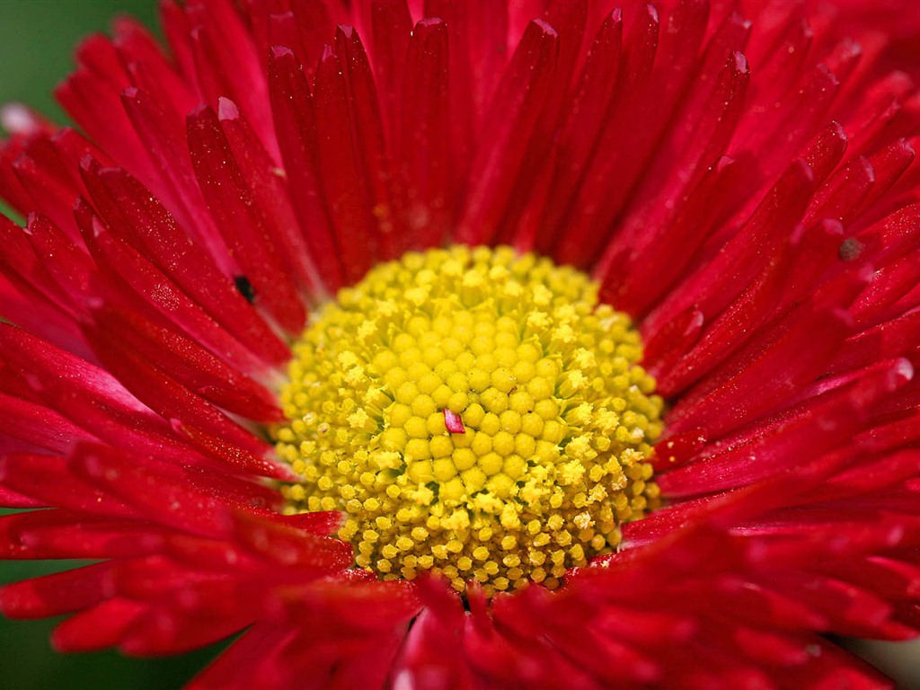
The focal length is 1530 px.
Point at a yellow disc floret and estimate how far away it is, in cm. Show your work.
Position in the image: (473, 418)
Edges: (282, 393), (652, 443)
Size in pixels = √((652 - 282)² + (443 - 393)²) = 373 px
Real size ≈ 1.3 cm
Depth = focal length · real size / size in pixels = 1530 · 1.3 / 373 = 5.3 cm
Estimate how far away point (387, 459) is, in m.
0.052
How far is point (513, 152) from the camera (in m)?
0.057
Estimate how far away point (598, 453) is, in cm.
5.3
